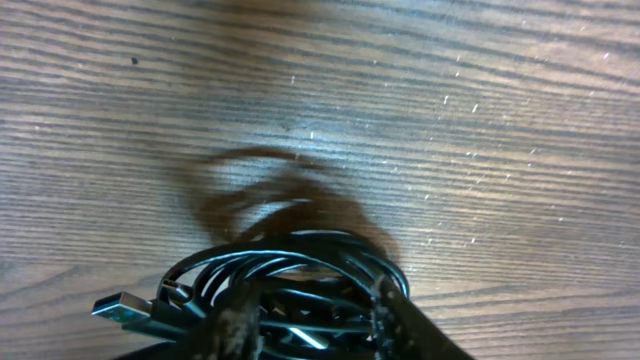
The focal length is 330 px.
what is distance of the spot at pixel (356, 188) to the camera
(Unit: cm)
The camera is 14.4 centimeters from the spot at pixel (356, 188).
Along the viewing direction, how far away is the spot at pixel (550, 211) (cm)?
I'd say 15.5 centimeters.
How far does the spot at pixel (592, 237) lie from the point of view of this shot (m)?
Roughly 0.165 meters from the viewpoint.
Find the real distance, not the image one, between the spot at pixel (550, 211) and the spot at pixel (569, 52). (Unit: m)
That's roughly 0.075 meters.
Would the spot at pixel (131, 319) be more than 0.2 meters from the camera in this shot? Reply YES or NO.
NO
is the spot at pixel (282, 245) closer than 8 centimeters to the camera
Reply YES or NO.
NO
